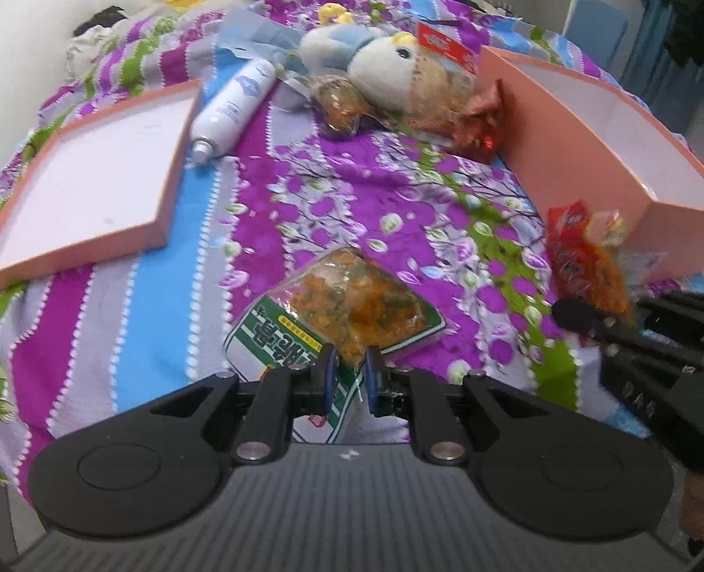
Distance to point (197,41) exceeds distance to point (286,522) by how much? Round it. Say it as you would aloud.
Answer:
forty-four centimetres
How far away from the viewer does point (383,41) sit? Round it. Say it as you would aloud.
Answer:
thirty-five centimetres
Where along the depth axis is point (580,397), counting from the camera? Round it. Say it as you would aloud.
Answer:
nineteen centimetres
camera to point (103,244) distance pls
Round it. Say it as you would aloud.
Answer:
twenty-four centimetres
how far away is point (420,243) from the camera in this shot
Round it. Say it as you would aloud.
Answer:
twenty-eight centimetres
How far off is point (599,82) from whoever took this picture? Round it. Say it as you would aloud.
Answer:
thirty-seven centimetres
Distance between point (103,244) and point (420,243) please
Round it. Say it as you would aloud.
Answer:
twenty-nine centimetres
